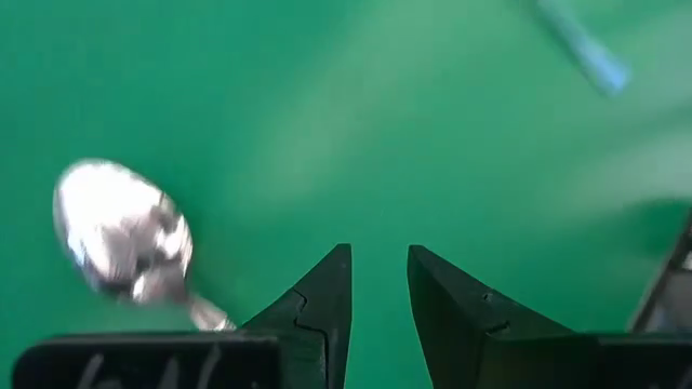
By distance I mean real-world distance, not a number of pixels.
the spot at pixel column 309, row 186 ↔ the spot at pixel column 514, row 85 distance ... 15 cm
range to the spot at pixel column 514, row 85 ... 23 cm
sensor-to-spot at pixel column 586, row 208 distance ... 26 cm
